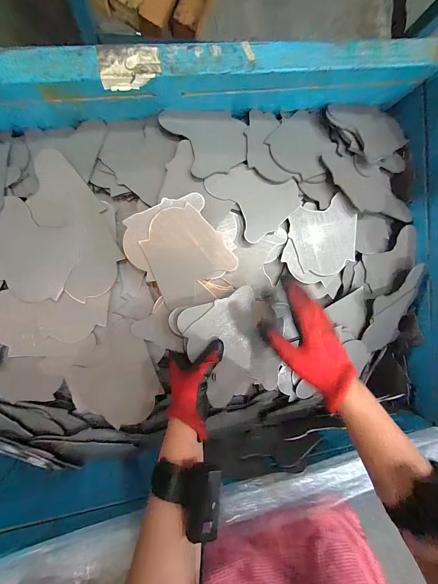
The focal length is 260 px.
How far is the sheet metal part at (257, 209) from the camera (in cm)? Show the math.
Edge pixels: (211, 175), (261, 239)
Actual span: about 13.4 cm
Span in the image = sqrt((261 - 211)^2 + (239 - 175)^2) = 81 px
Distance = focal length * actual span / span in the image = 260 * 13.4 / 81 = 43.0 cm
